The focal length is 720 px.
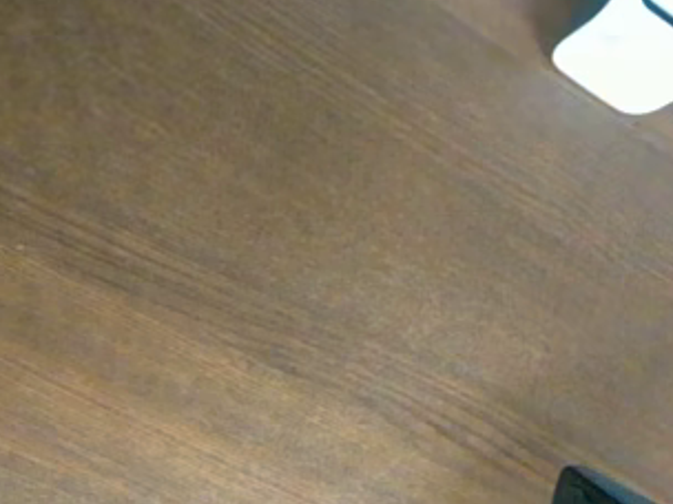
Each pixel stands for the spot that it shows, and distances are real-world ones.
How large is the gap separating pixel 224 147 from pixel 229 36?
7.2cm

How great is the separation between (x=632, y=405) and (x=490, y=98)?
23.4cm

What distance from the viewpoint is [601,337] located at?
0.54 metres

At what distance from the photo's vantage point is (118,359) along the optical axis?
38.3 centimetres

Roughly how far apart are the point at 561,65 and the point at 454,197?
139 mm

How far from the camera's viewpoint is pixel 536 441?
49.8 centimetres

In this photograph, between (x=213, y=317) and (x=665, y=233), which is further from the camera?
(x=665, y=233)

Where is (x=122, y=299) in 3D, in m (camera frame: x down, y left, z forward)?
(0.027, 0.119, 0.389)

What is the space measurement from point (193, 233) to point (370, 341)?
12.9cm

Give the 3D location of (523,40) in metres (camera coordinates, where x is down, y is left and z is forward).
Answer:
(-0.151, -0.130, 0.548)

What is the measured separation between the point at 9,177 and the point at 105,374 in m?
0.12

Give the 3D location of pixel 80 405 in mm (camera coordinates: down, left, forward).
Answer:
(83, 137, 370)

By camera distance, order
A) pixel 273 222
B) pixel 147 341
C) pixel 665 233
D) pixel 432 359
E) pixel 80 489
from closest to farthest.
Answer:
pixel 80 489, pixel 147 341, pixel 273 222, pixel 432 359, pixel 665 233

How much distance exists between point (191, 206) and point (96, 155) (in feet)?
0.20

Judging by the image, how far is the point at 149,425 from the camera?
38.5 cm

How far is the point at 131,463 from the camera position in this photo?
37.8 cm

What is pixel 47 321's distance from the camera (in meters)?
0.37

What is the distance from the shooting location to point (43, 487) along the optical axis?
0.35m

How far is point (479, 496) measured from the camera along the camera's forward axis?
0.47 meters

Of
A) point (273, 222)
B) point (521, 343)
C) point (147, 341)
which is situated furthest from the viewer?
point (521, 343)

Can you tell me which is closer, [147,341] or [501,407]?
[147,341]

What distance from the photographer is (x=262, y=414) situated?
0.42 m
